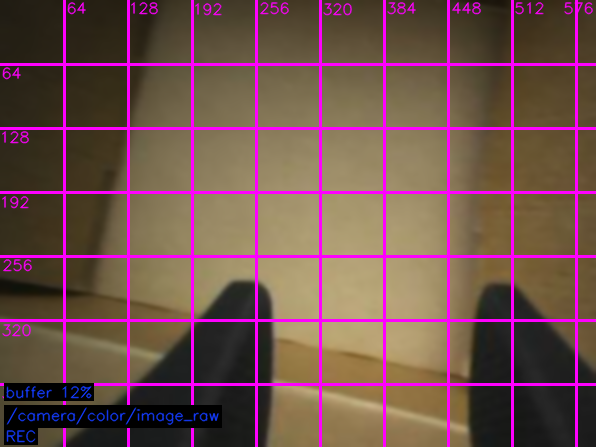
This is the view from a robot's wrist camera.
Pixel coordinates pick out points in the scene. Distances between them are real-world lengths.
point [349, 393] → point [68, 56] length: 19 cm
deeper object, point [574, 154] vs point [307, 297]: point [307, 297]
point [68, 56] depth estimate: 37 cm
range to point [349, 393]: 29 cm
